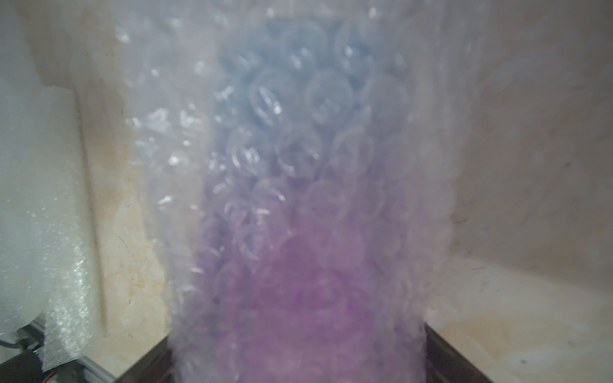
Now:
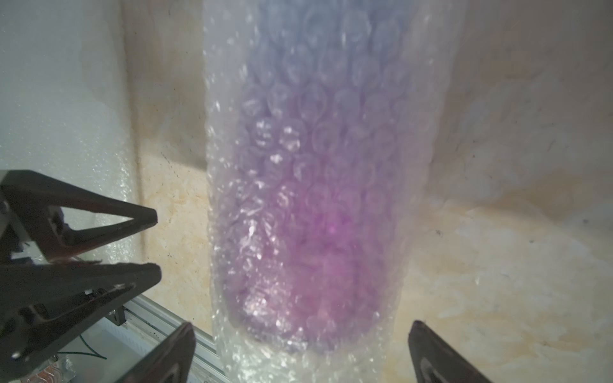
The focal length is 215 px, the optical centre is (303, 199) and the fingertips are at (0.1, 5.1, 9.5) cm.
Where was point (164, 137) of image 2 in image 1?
[121, 222]
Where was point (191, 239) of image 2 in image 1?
[151, 322]
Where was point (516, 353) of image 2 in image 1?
out of view
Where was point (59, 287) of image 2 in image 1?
out of view
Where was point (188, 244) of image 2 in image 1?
[148, 327]
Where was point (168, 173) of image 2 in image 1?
[126, 257]
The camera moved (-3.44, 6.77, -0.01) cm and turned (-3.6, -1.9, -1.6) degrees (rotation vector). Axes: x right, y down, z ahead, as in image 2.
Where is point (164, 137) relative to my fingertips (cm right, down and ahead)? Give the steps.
In image 1: (121, 222)
Lens distortion: small, but non-square pixels can throw off triangulation
Depth by eye ≈ 24.1 cm
Right of the camera ≈ -15.6 cm
Down from the camera ≈ -6.5 cm
Offset = (right, down, depth) - fingertips = (-15.6, -6.5, 24.1) - (0.1, 5.1, 9.5) = (-15.7, -11.6, 14.6) cm
Would the fingertips close on that exact spot? no
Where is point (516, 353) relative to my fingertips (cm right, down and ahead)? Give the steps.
In image 1: out of view, so can't triangulate
Depth by eye ≈ 15.0 cm
Right of the camera ≈ 14.9 cm
Down from the camera ≈ 10.0 cm
Offset = (right, down, depth) - fingertips = (14.9, 10.0, 15.0) - (0.1, 5.1, 9.5) = (14.8, 4.9, 5.5) cm
Would the fingertips close on that exact spot? no
